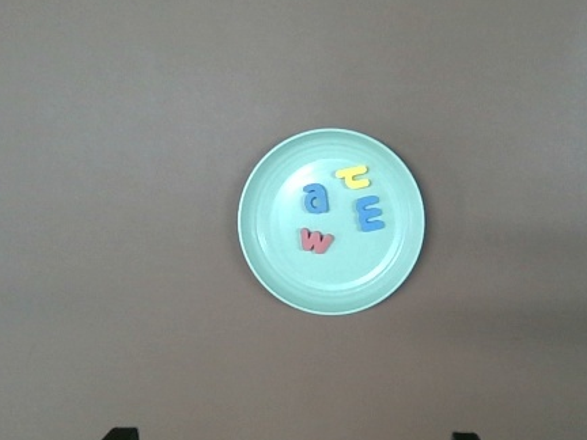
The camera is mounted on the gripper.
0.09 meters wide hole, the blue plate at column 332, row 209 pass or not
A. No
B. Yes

A. No

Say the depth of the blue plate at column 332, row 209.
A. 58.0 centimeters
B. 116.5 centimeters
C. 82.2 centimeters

A. 58.0 centimeters

